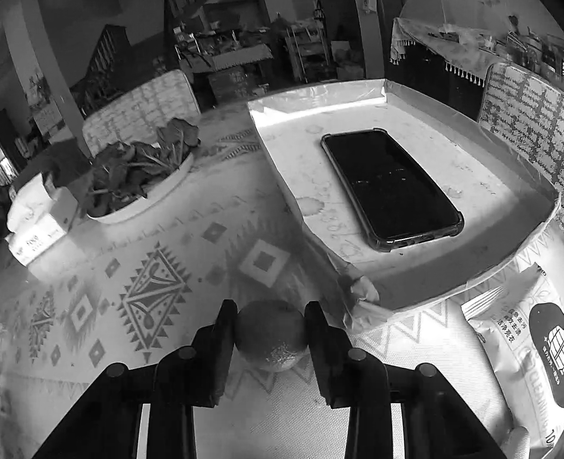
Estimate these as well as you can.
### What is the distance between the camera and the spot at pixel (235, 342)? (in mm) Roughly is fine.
Roughly 104 mm

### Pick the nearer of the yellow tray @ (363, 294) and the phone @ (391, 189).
The yellow tray

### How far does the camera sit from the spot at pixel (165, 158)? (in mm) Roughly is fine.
Roughly 236 mm

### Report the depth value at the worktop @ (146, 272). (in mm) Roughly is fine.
Roughly 176 mm

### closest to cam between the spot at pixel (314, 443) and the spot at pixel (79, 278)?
The spot at pixel (314, 443)

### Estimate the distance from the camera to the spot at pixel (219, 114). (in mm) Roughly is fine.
Roughly 422 mm

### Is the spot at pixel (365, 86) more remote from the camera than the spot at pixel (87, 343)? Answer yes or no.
Yes

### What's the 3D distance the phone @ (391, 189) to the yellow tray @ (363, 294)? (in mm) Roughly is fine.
Roughly 111 mm

